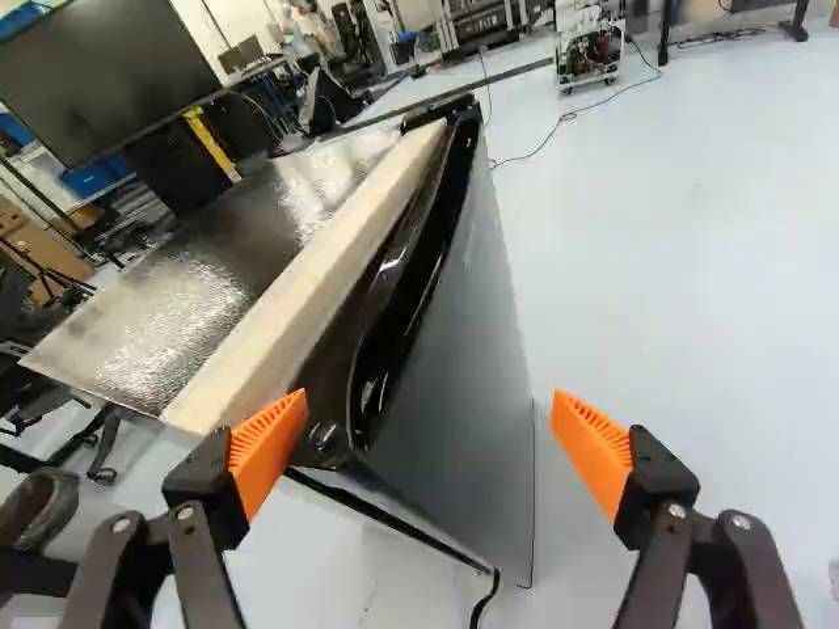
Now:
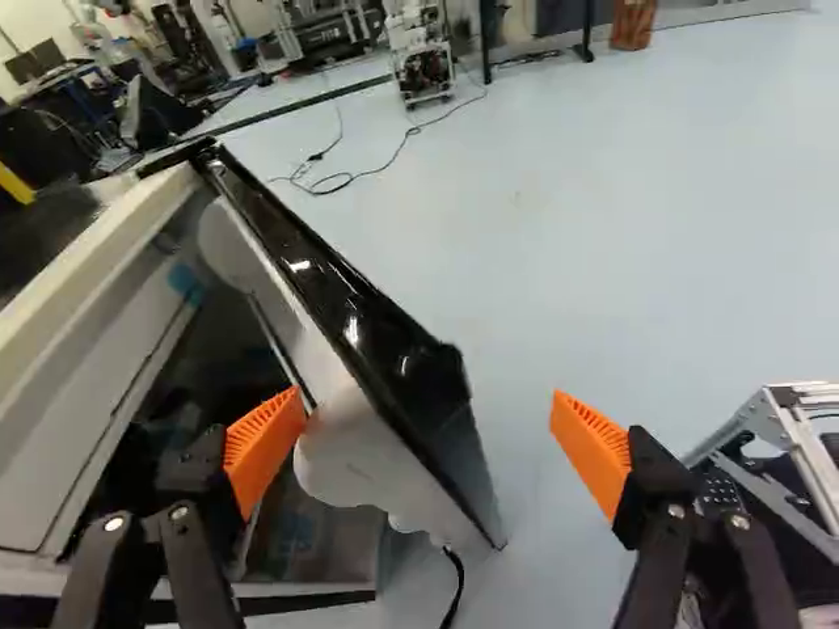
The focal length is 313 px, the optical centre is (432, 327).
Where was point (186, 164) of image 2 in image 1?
[445, 120]
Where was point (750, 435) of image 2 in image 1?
out of view
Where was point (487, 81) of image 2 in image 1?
[662, 62]
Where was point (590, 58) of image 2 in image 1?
[803, 37]
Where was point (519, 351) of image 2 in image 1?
[683, 367]
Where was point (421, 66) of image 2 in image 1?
[587, 47]
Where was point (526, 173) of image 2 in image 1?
[709, 165]
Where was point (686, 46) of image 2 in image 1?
out of view
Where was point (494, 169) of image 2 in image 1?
[666, 159]
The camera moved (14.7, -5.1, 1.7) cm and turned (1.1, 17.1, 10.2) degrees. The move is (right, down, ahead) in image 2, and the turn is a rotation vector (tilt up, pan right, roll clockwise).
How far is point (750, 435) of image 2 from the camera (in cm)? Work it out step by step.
Match in image 1: out of view, so can't triangulate
Estimated depth ≈ 36.0 cm
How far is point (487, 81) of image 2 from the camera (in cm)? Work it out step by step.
Match in image 1: (662, 62)
Lens distortion: too large to triangulate
Estimated depth ≈ 280.8 cm
